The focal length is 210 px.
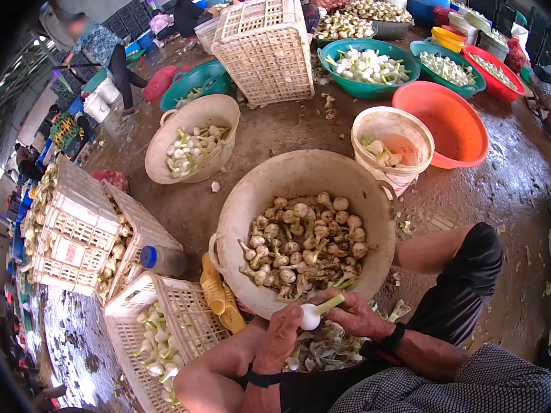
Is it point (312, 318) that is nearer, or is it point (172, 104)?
point (312, 318)

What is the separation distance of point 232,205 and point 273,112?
61.0 centimetres

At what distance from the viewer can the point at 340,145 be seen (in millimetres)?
896

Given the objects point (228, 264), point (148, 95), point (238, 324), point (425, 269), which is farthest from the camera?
point (148, 95)

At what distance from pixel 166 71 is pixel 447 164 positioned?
2.362m

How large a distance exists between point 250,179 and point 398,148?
22.94 inches

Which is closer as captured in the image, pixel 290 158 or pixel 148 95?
pixel 290 158

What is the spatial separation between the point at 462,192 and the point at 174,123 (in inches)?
59.32

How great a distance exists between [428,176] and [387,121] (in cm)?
30.9

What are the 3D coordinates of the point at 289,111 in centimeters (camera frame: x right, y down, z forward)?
(6.8, -49.4, 102.1)

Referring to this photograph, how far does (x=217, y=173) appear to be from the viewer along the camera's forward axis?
972mm

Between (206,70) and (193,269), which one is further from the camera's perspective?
(206,70)

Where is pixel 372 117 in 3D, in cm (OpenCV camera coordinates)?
(33.0, -31.1, 62.9)

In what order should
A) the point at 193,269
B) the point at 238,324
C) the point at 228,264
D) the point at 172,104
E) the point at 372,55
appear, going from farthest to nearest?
the point at 172,104, the point at 372,55, the point at 193,269, the point at 238,324, the point at 228,264

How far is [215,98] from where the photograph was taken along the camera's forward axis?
3.259ft

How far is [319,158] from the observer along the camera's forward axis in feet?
2.241

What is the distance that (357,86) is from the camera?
82.2 cm

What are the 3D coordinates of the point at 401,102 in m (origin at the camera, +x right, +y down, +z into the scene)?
(0.556, -0.478, 0.747)

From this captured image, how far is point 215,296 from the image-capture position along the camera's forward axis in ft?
2.161

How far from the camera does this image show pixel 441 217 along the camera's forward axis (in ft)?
2.081

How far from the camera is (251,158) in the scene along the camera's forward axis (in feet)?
3.123

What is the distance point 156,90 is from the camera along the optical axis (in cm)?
166.2

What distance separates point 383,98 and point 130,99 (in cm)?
223.4
